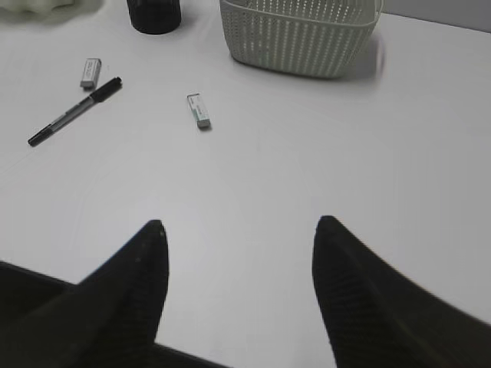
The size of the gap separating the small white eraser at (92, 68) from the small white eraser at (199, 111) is 12.2 cm.
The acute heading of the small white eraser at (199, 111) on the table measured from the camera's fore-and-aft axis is 24°.
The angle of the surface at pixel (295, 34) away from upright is 4°.
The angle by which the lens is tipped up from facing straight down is 34°.
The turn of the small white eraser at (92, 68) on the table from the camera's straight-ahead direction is 7°.
